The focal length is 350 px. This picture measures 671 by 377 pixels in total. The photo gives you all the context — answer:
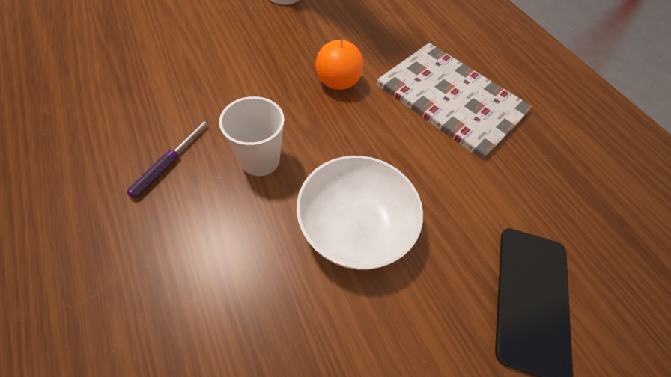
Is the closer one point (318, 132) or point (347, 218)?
point (347, 218)

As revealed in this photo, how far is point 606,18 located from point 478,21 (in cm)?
225.4

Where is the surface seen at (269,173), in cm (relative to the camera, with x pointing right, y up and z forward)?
(-8.6, 2.0, 44.8)

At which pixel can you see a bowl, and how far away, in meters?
(359, 212), 0.425 meters

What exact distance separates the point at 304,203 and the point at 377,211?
0.094 m

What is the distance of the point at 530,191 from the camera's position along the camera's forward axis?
46.2 centimetres

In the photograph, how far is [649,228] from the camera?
44.5 cm

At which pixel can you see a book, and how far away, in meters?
(454, 99), 0.527 meters

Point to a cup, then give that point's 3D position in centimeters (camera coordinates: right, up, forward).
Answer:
(251,128), at (-10.7, 7.7, 44.3)

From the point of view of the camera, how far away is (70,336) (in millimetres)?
338

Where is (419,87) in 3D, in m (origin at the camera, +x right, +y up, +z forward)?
(0.130, 0.156, 0.534)

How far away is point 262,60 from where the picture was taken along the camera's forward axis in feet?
1.835

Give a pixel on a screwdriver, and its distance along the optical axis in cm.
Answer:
[159,167], 42.9 cm

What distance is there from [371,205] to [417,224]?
69 mm

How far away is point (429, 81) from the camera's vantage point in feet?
1.784

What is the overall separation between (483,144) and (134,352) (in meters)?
0.482

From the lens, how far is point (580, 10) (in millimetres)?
2226

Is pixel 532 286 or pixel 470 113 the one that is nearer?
pixel 532 286

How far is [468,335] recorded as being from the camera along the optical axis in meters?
0.363

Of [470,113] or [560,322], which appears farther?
[470,113]

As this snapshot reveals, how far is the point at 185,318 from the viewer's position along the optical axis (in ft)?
1.160
